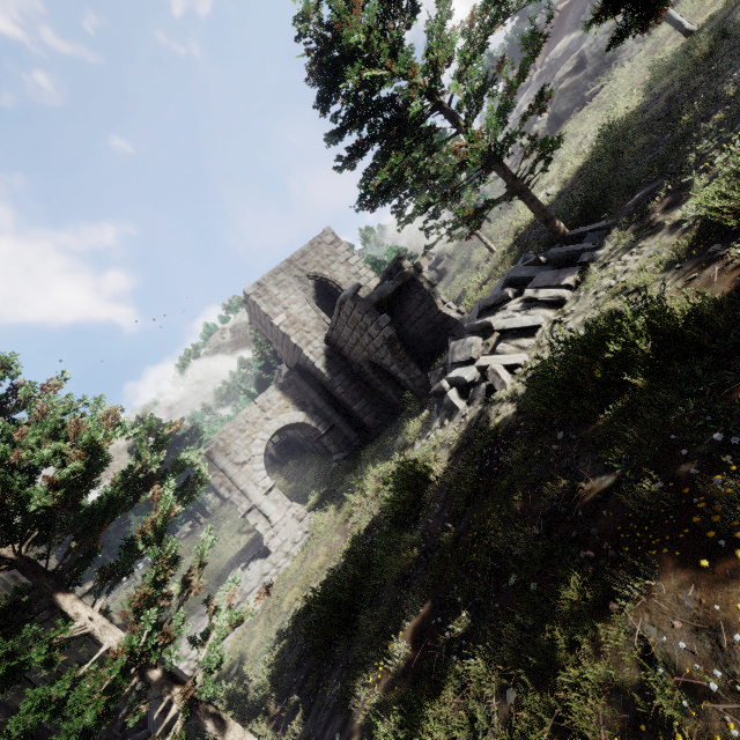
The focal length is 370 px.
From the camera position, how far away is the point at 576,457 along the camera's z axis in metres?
4.62

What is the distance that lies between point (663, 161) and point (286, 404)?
17406 mm

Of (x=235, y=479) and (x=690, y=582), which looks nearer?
(x=690, y=582)

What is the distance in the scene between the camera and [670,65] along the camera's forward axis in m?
16.0

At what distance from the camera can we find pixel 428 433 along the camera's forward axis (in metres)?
10.7

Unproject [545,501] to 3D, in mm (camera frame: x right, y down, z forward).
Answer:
(2191, 1642, 4629)

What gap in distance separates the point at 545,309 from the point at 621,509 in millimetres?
6012

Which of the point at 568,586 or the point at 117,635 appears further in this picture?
the point at 117,635

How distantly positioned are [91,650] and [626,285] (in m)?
15.2

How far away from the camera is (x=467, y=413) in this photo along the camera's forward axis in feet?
29.9

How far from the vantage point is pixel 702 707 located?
2.13 metres

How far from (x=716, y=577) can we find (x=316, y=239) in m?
20.0

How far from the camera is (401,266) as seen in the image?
1535 centimetres

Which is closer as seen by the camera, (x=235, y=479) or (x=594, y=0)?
(x=235, y=479)

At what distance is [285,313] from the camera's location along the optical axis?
60.7 ft

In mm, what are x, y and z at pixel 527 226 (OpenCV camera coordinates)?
(7545, -6882, 17688)

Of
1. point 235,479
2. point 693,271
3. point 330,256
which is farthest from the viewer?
point 330,256

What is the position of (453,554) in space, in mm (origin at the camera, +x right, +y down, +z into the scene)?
(1234, 2714, 5445)

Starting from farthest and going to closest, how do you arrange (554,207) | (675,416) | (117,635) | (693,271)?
(554,207) → (117,635) → (693,271) → (675,416)

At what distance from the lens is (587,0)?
57.4m

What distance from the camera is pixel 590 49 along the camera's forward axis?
30.4 metres

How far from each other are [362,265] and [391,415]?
828 cm

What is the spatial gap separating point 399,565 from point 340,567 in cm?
485
